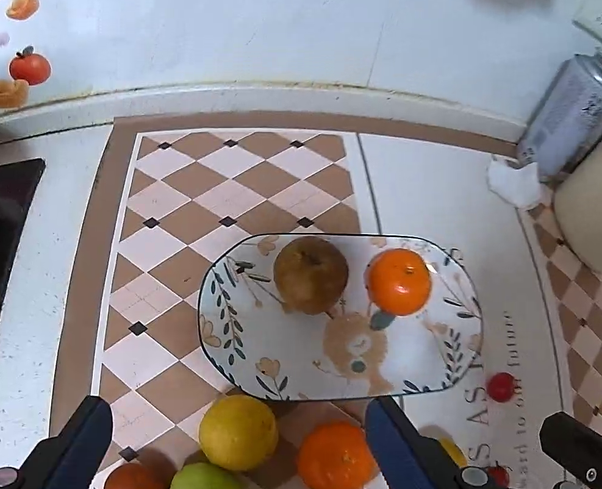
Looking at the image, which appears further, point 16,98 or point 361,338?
point 16,98

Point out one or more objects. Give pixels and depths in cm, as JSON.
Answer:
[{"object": "yellow fruit", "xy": [238, 432], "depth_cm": 24.0}, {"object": "brown apple", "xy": [311, 275], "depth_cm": 30.7}, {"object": "orange", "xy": [399, 281], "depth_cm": 32.6}, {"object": "patterned oval plate", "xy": [410, 364], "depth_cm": 33.3}]

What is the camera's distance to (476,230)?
440 mm

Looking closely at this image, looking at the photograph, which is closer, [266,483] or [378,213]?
[266,483]

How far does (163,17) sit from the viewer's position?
35.4 cm

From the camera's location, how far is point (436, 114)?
51.1cm

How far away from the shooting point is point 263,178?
0.43 m

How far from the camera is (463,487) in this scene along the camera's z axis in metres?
0.07

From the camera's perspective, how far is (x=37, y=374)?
0.931 feet

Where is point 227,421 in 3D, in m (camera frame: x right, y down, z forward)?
(-0.051, 0.128, 0.245)

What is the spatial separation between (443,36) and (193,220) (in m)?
0.39

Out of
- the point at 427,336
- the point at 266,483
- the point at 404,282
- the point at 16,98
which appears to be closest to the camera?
the point at 266,483

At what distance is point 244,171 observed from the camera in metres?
0.43

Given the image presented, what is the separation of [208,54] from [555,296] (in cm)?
53.6

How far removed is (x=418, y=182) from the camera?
0.46 meters

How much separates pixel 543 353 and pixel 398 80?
1.283ft

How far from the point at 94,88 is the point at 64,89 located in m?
0.04

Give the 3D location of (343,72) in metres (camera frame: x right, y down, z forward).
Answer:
(0.063, -0.228, 0.459)
